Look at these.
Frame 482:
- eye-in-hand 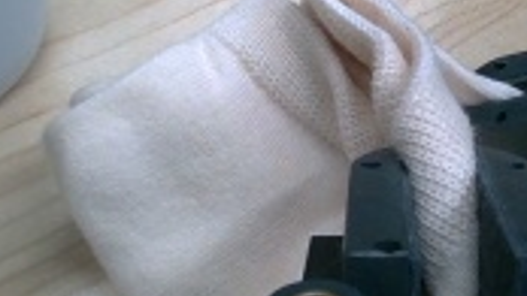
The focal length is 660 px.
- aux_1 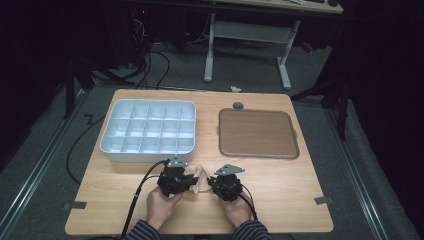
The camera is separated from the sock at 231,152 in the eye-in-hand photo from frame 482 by 10.1 cm.
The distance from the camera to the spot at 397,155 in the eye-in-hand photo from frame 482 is 9.5 cm.
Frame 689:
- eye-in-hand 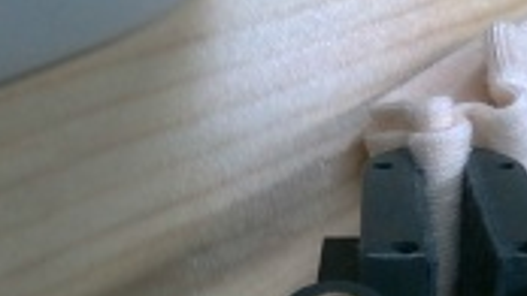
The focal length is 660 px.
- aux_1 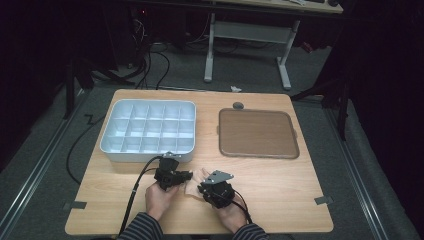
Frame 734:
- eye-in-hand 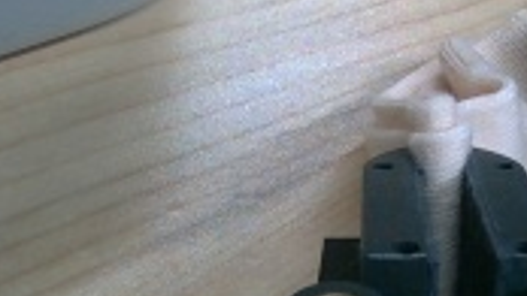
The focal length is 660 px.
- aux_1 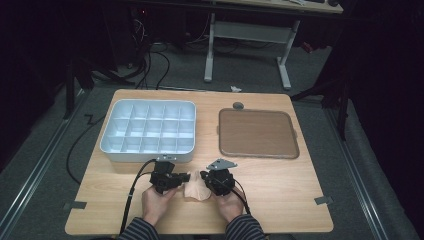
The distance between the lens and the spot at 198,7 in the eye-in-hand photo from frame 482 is 17.2 cm.
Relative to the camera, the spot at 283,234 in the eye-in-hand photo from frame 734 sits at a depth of 12.5 cm.
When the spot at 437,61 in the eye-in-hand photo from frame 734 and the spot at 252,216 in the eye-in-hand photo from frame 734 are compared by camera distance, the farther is the spot at 437,61 in the eye-in-hand photo from frame 734.
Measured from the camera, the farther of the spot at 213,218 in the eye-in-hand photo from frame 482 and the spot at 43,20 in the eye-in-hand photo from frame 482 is the spot at 43,20 in the eye-in-hand photo from frame 482.
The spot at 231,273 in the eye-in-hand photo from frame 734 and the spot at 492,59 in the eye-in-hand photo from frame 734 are 7.8 cm apart.
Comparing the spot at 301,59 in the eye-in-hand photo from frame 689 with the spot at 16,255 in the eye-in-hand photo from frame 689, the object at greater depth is the spot at 301,59 in the eye-in-hand photo from frame 689.
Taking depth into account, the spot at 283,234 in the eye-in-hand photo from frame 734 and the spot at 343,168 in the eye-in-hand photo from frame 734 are 2.0 cm apart.
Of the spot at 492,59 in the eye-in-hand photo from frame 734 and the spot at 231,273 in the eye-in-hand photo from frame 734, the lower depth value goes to the spot at 231,273 in the eye-in-hand photo from frame 734.
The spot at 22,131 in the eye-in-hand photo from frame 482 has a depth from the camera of 15.0 cm.
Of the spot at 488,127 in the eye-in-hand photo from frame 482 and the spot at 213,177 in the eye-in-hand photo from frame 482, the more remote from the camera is the spot at 488,127 in the eye-in-hand photo from frame 482.
